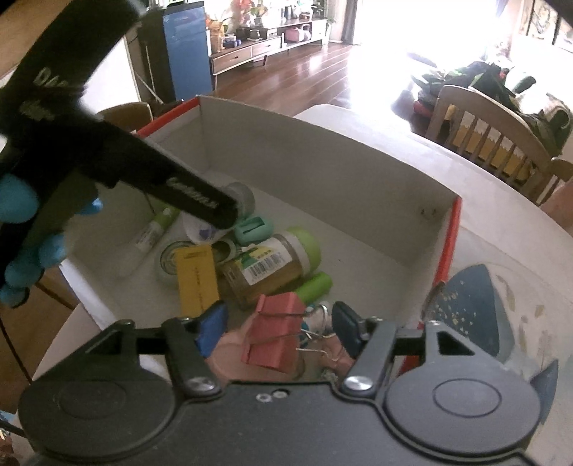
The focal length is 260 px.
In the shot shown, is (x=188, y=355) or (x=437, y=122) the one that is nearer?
(x=188, y=355)

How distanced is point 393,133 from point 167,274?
0.384 metres

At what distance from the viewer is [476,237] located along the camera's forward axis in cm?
25.2

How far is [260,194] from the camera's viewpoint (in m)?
0.287

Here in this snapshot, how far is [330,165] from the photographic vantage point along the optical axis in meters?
0.216

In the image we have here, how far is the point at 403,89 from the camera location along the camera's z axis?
1.756 metres

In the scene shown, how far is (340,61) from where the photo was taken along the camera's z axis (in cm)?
240.3

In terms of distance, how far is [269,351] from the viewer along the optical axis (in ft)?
0.488

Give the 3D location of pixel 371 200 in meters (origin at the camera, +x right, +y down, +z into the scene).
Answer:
(0.076, -0.037, 0.214)

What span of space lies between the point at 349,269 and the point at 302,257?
61 millimetres

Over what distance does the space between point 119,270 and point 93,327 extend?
0.219 ft

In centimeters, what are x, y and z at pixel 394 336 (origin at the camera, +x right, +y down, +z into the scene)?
(3.8, 3.1, 7.9)

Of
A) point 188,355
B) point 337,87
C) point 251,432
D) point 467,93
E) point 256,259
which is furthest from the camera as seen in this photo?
point 337,87

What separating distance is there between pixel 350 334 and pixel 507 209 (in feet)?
1.162

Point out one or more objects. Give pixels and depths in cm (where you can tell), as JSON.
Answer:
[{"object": "box", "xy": [322, 158]}, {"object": "green-lidded jar", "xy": [272, 265], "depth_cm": 19.1}, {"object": "yellow packet", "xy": [197, 278], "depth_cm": 18.2}, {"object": "painted mat", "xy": [476, 312], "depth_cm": 20.9}, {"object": "pink-red binder clip", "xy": [273, 333], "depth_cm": 15.4}, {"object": "white tube", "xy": [150, 239], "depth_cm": 24.2}]

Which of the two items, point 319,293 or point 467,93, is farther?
point 467,93

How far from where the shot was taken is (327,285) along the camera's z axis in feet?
0.702

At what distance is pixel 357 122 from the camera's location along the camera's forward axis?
392 mm
